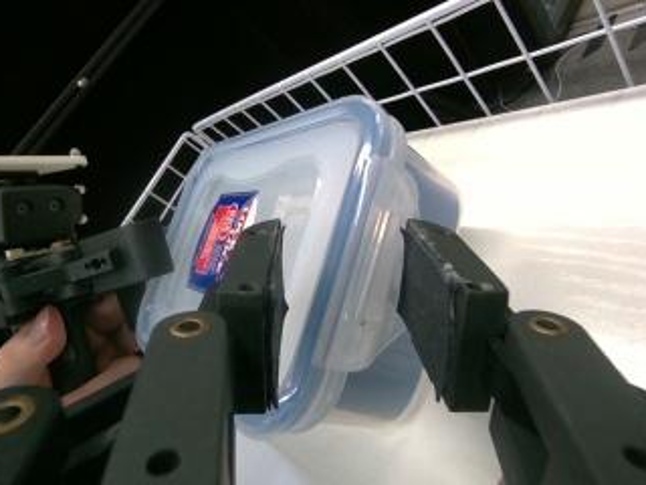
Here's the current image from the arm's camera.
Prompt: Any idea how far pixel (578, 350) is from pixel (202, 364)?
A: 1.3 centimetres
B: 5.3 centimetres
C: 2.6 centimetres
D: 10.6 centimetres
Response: B

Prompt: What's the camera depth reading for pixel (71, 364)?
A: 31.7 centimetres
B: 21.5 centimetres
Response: B

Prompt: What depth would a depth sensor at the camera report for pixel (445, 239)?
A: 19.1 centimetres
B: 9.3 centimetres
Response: B

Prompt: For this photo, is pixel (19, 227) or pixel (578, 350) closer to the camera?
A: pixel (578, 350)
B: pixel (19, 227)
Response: A

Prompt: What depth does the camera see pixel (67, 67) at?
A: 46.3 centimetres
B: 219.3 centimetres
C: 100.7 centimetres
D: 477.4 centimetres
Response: C

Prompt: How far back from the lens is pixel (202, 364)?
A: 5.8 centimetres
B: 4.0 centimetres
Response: A

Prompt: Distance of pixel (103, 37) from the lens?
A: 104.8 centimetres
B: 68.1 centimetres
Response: A

